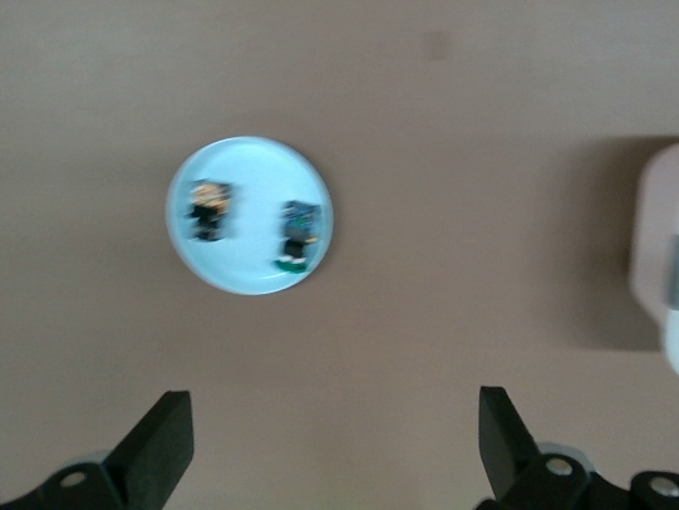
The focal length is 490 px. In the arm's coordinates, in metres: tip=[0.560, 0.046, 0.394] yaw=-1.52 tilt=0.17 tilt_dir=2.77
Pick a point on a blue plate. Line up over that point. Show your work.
Blue plate: at (269, 176)
Spot straight below the gripper: (385, 182)
Error right in the image ≈ -0.132 m
Error up in the image ≈ 0.009 m
Image right, in the arm's axes = (cos(yaw), sin(yaw)) = (cos(-1.52), sin(-1.52)) = (0.051, -0.999)
Image up, in the arm's axes = (-sin(yaw), cos(yaw)) = (0.999, 0.051)
Move = error right · image right + error up · image up = -0.132 · (0.051, -0.999) + 0.009 · (0.999, 0.051) = (0.002, 0.132) m
Target = tip + move = (0.560, 0.046) + (0.002, 0.132) = (0.562, 0.178) m
Distance to move = √(0.002² + 0.132²) = 0.132 m
Lined up to begin with (within 0.02 m)? 0.132 ≥ 0.02, so no
